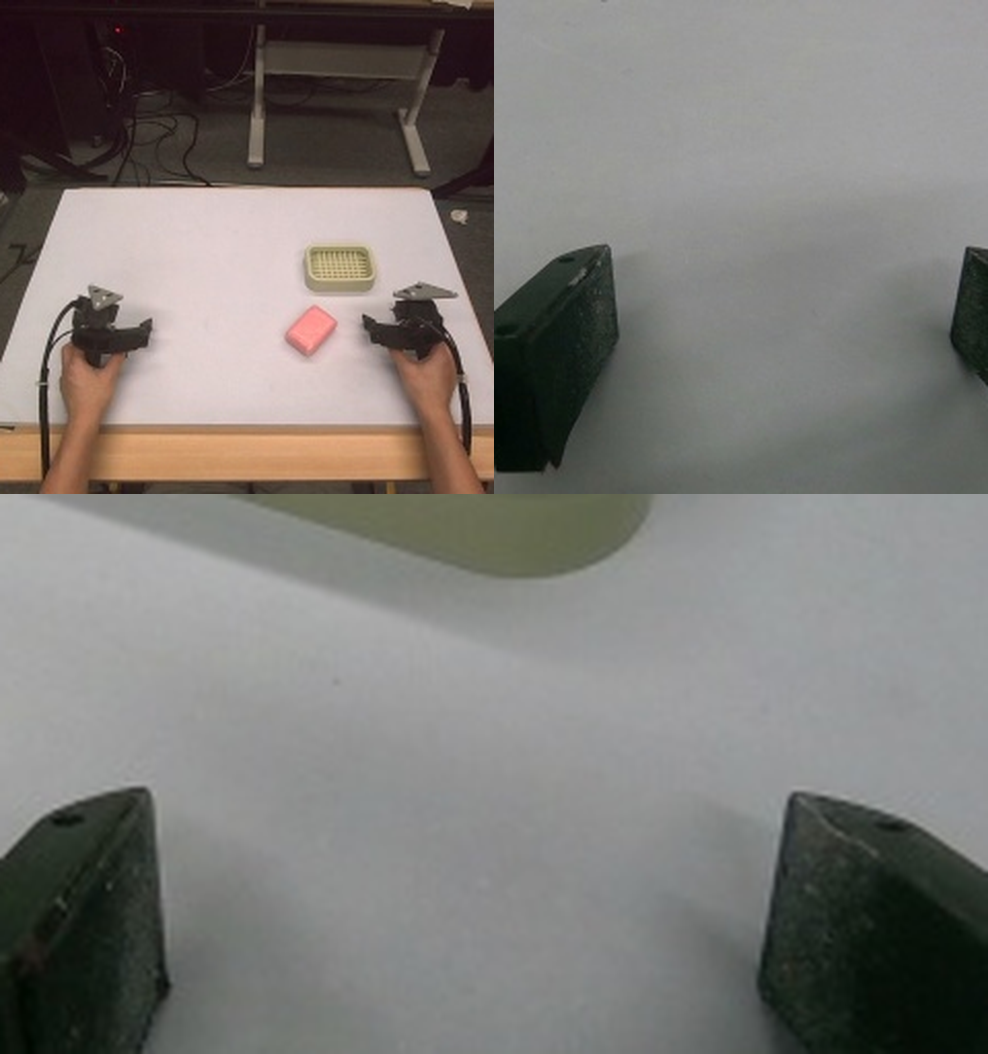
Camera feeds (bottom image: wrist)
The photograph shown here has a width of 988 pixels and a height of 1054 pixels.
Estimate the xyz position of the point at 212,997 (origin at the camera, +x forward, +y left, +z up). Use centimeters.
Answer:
(10.0, 3.0, -2.4)

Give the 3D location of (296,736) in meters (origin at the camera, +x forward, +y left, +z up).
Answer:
(0.119, 0.025, 0.005)

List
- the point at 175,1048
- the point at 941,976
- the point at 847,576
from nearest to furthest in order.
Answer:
the point at 941,976 → the point at 175,1048 → the point at 847,576

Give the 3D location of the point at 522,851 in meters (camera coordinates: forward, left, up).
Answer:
(0.114, -0.003, -0.009)

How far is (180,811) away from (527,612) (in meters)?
0.054

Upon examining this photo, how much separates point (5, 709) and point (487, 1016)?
2.78 inches

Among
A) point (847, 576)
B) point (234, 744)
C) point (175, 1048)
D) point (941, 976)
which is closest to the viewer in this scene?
point (941, 976)

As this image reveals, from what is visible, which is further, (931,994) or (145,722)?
(145,722)

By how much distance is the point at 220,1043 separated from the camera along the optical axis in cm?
9.8

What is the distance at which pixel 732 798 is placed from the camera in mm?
121

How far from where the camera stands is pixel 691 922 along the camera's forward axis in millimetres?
112

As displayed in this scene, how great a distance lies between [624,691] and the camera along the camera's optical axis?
12.8cm

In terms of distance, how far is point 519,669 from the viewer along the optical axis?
5.04 inches

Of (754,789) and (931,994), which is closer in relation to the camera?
(931,994)

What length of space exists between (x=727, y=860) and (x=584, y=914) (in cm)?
1.9

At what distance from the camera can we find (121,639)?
124 mm

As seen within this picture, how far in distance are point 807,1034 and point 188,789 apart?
0.236ft

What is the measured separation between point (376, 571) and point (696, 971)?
0.223 feet

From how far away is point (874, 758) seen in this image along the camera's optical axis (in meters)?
0.127

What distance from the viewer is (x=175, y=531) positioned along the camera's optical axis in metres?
0.135

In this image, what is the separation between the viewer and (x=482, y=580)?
0.135 meters

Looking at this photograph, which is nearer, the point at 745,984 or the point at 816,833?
the point at 816,833
